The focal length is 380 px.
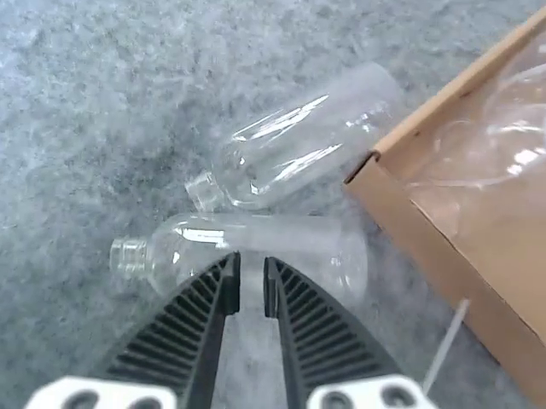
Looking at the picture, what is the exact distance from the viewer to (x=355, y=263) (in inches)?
8.14

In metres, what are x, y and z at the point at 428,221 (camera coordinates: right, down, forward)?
(0.063, 0.007, 0.165)

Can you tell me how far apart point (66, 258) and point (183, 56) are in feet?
0.448

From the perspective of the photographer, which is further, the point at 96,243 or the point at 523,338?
the point at 96,243

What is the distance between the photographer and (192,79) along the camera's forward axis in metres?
0.236

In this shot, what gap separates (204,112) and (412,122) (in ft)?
0.391

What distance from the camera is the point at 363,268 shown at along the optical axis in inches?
8.15

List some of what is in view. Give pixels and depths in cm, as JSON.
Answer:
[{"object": "box wall", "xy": [426, 231], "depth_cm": 17.1}, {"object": "thin white tube", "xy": [444, 342], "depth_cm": 20.0}]

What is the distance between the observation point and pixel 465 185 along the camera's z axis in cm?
22.8

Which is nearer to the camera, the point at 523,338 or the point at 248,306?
the point at 523,338

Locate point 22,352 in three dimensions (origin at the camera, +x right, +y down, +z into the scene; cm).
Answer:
(-12.2, 7.0, 18.1)

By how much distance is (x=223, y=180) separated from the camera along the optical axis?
0.709ft

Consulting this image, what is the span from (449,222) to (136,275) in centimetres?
17.3

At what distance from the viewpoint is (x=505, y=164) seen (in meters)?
0.234

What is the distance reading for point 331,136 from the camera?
0.231 meters

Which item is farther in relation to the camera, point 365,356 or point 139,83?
point 139,83

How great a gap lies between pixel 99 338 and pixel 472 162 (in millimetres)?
227

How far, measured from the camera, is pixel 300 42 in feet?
0.827
